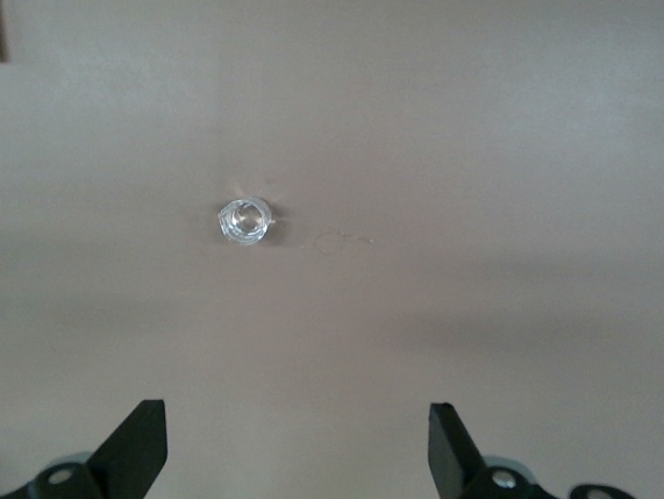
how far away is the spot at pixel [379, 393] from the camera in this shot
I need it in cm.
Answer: 58.5 centimetres
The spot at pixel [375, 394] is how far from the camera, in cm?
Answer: 58.5 centimetres
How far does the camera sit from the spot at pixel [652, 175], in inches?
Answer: 20.6 inches
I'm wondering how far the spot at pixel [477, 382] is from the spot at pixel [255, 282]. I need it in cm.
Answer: 31.3 centimetres
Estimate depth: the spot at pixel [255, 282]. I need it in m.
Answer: 0.550 metres
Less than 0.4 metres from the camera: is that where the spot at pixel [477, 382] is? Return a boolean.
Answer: False
